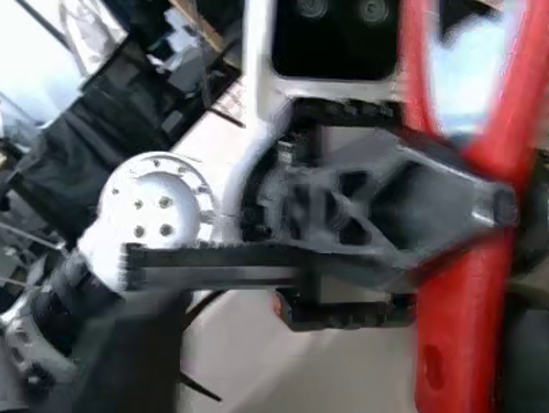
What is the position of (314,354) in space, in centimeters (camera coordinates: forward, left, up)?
(26.6, -2.0, -7.4)

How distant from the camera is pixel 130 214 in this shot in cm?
24.1

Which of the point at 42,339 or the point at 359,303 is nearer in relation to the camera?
the point at 359,303

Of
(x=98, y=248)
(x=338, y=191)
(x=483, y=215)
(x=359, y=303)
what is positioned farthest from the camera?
(x=98, y=248)

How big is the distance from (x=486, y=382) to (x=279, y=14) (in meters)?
0.117

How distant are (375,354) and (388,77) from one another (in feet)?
0.420

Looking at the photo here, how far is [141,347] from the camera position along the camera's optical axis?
7.5cm

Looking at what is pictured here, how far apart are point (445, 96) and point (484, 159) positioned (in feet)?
0.073

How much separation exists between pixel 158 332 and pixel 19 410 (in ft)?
0.793

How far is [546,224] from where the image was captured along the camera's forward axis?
0.077 m

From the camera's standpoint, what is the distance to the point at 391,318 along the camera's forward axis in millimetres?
137

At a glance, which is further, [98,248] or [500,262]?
[98,248]

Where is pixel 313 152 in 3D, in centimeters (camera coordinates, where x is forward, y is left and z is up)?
(14.0, -1.0, 1.4)

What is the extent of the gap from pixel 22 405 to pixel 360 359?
180mm

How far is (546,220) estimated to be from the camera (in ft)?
0.250

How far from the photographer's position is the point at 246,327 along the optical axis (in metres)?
0.323

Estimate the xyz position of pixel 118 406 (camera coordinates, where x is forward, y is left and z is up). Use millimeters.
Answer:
(67, 20, -26)

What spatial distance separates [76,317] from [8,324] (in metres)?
0.056

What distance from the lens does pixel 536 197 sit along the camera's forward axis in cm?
7.7

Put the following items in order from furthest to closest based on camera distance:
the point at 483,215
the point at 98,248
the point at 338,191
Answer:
1. the point at 98,248
2. the point at 338,191
3. the point at 483,215

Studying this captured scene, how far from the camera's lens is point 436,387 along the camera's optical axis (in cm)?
8.1

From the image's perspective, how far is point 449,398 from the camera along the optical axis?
77 mm

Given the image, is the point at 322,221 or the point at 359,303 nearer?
the point at 322,221
